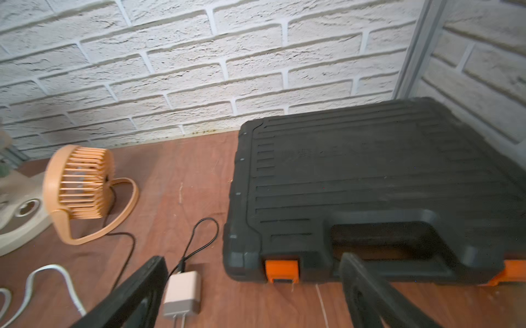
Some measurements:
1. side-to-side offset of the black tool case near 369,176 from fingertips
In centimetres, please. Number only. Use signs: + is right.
+15.3
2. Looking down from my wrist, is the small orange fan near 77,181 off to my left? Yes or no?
yes
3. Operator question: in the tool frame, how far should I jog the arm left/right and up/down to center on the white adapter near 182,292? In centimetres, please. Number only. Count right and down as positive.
-9.7, +16.7
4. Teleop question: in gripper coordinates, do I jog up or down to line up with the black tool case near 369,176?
down
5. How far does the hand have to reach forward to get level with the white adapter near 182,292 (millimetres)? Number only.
83
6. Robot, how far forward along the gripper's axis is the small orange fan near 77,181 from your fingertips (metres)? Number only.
0.212
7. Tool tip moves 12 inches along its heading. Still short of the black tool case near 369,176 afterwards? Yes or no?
no
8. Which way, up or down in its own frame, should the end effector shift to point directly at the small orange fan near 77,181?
down
